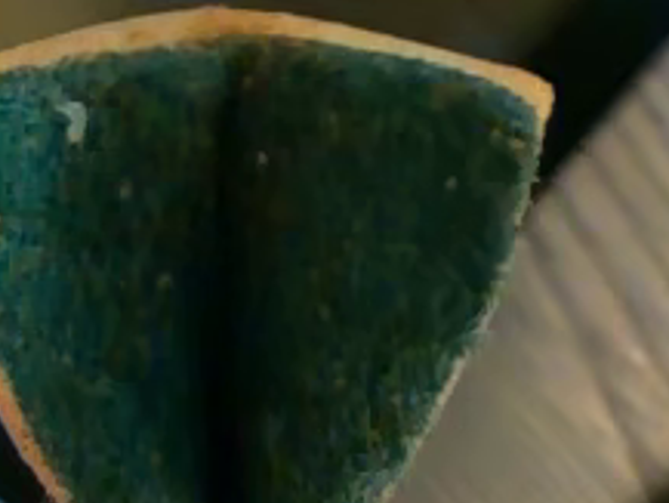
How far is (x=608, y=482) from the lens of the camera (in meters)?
0.266

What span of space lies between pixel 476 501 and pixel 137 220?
19.7 centimetres

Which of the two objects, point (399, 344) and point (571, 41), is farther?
point (571, 41)

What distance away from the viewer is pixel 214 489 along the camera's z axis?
0.076m

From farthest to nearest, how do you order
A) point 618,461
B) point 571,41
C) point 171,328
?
point 618,461
point 571,41
point 171,328

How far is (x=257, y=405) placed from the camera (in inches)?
2.99

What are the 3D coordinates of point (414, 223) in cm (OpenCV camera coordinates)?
(0.6, -0.2, 7.7)

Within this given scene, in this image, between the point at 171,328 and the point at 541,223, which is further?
the point at 541,223

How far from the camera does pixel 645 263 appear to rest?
26.1 centimetres

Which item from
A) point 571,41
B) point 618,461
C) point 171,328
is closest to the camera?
point 171,328

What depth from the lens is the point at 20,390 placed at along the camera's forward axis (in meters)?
0.070

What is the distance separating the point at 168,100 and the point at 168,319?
1.7 centimetres

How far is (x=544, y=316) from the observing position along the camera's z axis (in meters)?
0.252

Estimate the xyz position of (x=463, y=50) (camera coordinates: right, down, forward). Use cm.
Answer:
(2.8, -4.5, 23.0)

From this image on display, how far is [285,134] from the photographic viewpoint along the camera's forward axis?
0.078 m

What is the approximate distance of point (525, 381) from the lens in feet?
0.831

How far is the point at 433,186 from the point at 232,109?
0.055ft

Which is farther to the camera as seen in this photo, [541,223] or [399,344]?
[541,223]

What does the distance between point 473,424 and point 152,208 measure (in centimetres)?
18.7

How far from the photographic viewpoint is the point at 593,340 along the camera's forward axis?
25.8cm

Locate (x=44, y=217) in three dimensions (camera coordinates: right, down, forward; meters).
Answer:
(-0.021, -0.002, 0.071)

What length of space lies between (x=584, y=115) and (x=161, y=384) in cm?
17.1
